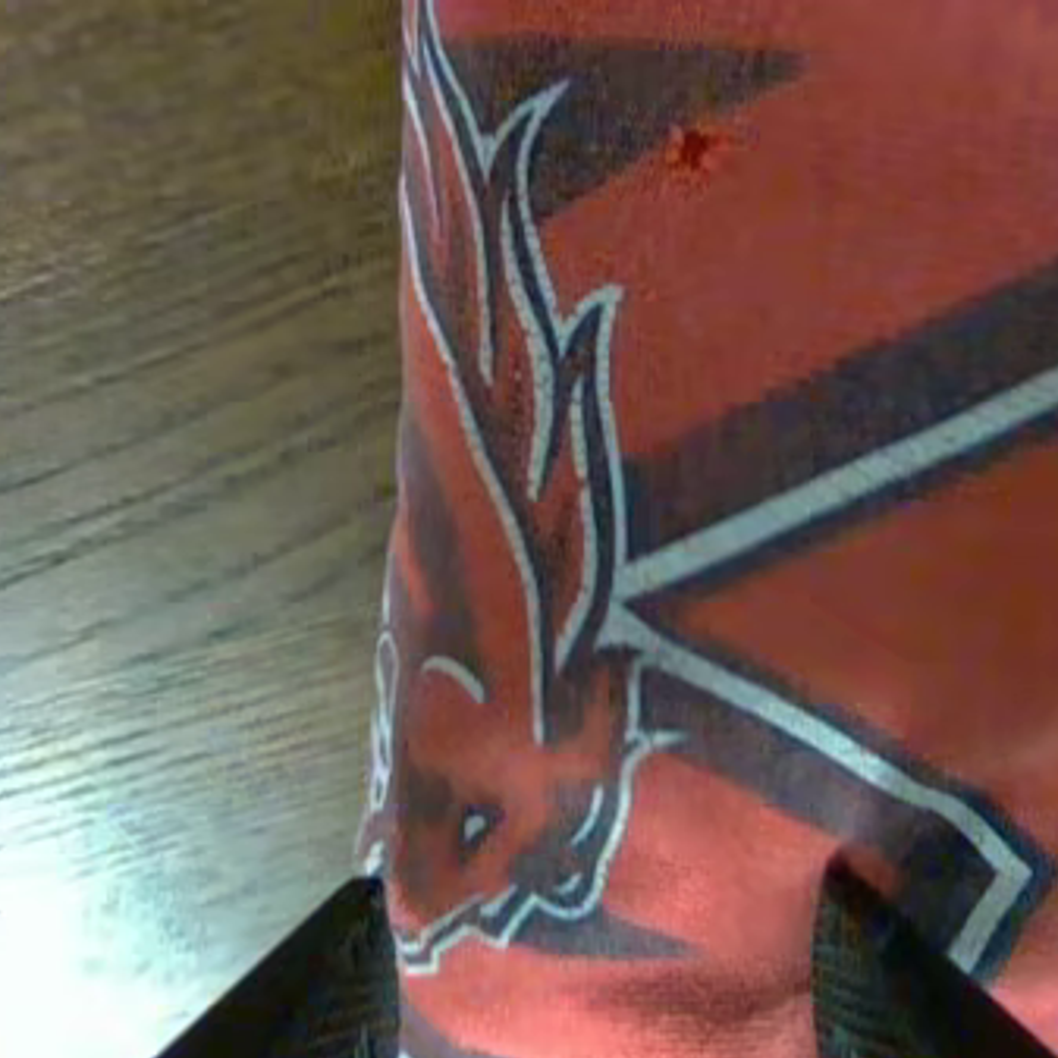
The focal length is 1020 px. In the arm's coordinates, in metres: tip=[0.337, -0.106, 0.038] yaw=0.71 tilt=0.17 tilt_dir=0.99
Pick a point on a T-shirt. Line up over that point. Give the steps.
T-shirt: at (1003, 532)
Going straight down, the gripper lands at: (600, 919)
Offset right in the picture ≈ 0.032 m
Offset up in the picture ≈ 0.040 m
Picture right, in the arm's axes = (cos(yaw), sin(yaw)) = (cos(0.71), sin(0.71)) = (0.758, 0.652)
Picture up, in the arm's axes = (-sin(yaw), cos(yaw)) = (-0.652, 0.758)
Move = offset right * picture right + offset up * picture up = 0.032 * (0.758, 0.652) + 0.040 * (-0.652, 0.758) = (-0.002, 0.051) m
New position = tip + move = (0.337, -0.106) + (-0.002, 0.051) = (0.335, -0.055) m
Distance to move = sqrt((-0.002)^2 + 0.051^2) = 0.051 m
Lined up already (within 0.02 m)? 0.051 >= 0.02, so no
